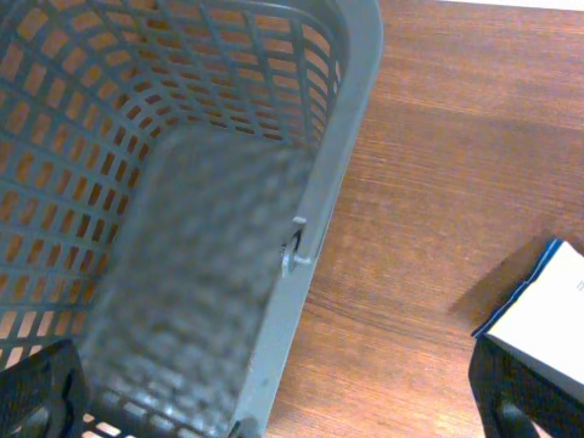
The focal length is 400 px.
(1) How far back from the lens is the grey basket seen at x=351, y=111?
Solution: 20.3 centimeters.
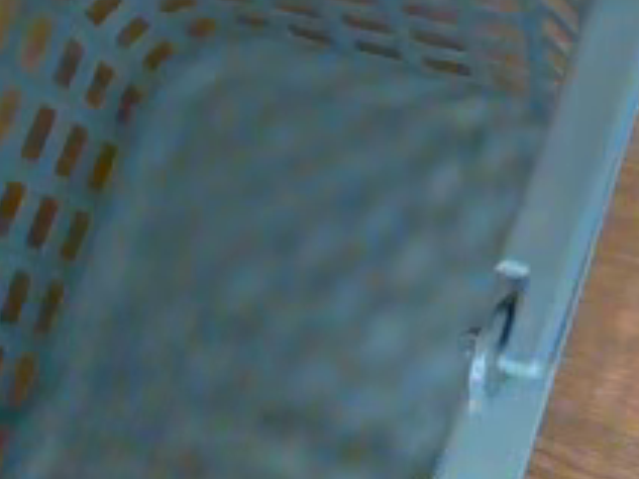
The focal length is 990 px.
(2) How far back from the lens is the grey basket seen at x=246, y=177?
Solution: 50.7 centimeters.
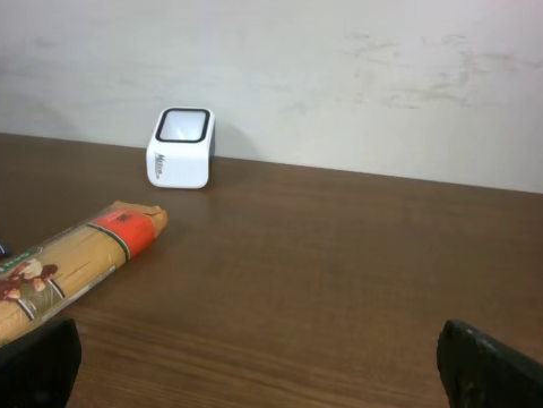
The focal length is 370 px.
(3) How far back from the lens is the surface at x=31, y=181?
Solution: 54.1 centimeters.
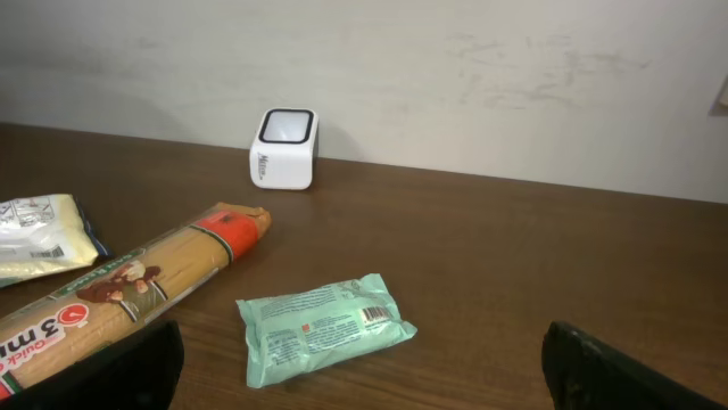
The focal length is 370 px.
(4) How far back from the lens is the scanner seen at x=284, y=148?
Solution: 52.7 centimeters.
